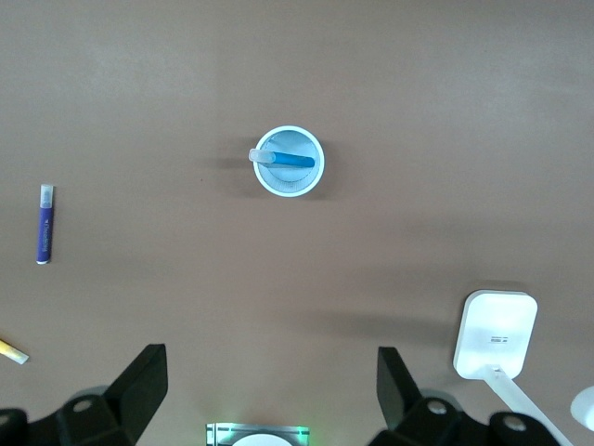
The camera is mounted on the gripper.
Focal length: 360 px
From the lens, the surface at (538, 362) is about 65 cm away.
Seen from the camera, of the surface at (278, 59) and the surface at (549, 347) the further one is the surface at (549, 347).
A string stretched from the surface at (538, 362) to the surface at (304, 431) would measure 45 cm.
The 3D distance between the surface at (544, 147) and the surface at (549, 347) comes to 36 cm.
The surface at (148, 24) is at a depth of 50 cm.
